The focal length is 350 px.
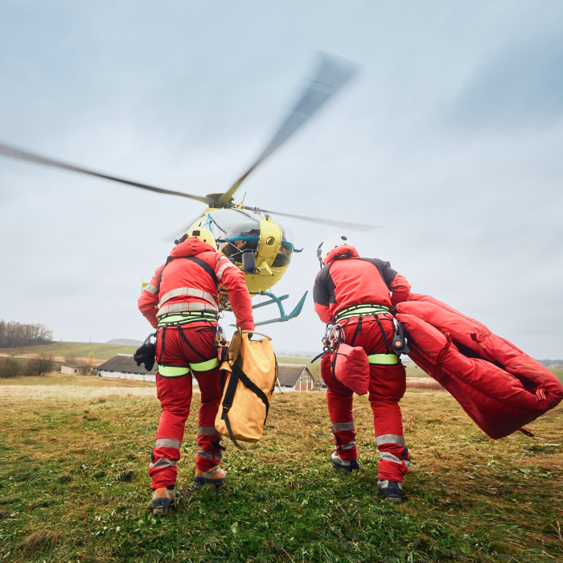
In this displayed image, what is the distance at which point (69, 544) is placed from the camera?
239 centimetres

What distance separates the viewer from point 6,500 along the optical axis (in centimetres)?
309

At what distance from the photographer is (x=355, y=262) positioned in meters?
4.07

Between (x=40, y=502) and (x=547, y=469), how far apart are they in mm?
4733

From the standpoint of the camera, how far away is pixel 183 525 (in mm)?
2623

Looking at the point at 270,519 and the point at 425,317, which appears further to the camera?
the point at 425,317

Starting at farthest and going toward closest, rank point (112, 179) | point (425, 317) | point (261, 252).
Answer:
point (261, 252) > point (112, 179) > point (425, 317)

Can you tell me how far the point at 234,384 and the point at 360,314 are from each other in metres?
1.45

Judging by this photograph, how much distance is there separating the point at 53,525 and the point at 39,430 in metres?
3.89

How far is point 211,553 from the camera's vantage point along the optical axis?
2221 mm

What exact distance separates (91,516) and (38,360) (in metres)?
37.2

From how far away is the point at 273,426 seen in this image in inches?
230

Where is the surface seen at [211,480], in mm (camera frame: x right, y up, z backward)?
(-711, -2012, -3549)

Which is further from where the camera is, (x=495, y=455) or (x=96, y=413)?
(x=96, y=413)

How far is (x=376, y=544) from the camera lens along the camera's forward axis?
226 cm

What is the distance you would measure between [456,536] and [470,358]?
1.51 m

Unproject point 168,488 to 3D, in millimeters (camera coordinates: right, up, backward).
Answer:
(-989, -1813, -3074)

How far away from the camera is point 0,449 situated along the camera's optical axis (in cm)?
470

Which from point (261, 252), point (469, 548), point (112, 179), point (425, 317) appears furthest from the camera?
point (261, 252)

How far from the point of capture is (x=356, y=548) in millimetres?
2162

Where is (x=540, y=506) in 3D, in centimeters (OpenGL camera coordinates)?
(193, -168, -262)

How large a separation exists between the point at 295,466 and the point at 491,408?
2155mm

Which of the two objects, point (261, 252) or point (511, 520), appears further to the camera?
point (261, 252)
